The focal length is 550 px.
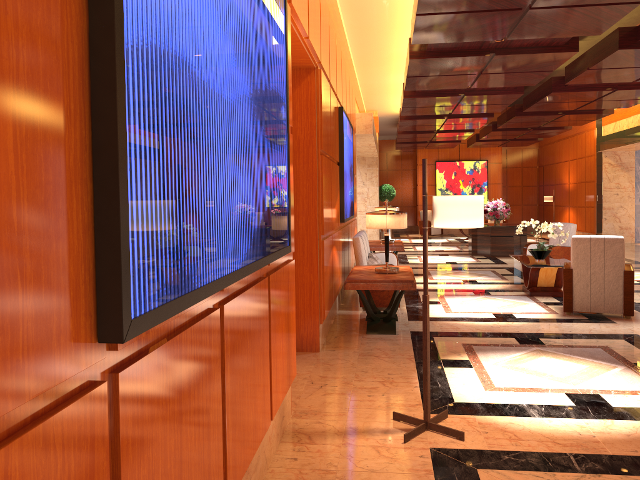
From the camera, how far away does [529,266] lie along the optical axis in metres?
7.42

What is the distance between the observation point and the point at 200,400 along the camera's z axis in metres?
1.77

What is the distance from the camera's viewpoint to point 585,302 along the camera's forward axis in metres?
6.50

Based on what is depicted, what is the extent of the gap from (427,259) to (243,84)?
1.72 meters

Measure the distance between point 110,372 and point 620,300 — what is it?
6.45 meters

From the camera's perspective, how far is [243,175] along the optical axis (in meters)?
2.12

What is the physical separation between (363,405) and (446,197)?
159cm

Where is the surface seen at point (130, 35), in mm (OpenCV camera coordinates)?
(-410, -393, 1196)

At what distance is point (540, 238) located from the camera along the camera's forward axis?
61.9 ft

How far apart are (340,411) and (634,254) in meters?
12.1

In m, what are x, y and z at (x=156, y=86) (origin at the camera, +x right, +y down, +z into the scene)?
(-0.39, -0.32, 1.33)

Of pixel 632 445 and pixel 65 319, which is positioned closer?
pixel 65 319

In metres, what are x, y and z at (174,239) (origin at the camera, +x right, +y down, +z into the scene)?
(-0.38, 0.06, 1.43)

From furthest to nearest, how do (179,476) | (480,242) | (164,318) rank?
(480,242)
(179,476)
(164,318)

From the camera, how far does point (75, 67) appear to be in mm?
1079

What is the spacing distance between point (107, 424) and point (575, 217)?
19.8m

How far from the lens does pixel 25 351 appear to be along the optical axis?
920 millimetres

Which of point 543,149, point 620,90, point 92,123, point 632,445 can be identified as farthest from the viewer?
point 543,149

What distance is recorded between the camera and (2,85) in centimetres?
87

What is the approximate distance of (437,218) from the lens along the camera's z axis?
3.29 meters

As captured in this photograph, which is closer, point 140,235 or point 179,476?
point 140,235

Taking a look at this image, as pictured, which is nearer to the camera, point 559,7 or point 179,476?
point 179,476

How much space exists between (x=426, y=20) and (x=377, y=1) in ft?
7.12
